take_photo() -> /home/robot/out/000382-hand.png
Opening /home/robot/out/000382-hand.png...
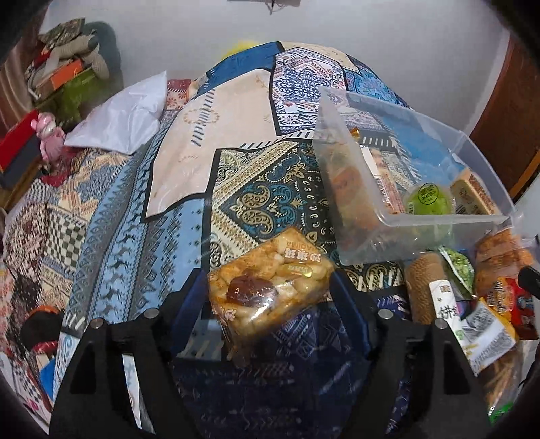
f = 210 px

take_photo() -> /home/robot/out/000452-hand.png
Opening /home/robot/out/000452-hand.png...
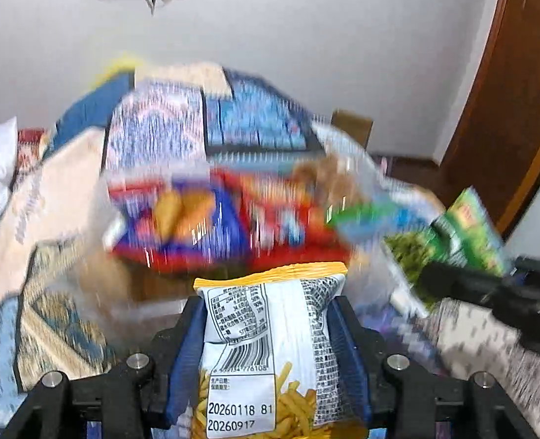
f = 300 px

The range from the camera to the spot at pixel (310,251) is 20.8cm.
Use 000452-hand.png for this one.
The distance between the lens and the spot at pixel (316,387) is 9.6cm.
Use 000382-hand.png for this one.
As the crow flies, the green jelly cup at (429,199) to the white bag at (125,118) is 77.4cm.
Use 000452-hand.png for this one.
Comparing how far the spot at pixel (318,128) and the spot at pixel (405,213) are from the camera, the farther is the spot at pixel (318,128).
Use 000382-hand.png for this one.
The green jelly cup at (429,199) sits 14.4cm from the camera.
